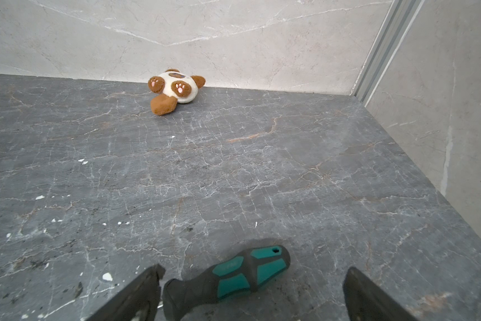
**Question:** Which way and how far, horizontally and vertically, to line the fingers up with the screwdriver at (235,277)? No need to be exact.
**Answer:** 2 centimeters to the left, then 4 centimeters down

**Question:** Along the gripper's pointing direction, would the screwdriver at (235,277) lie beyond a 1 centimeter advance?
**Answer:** yep

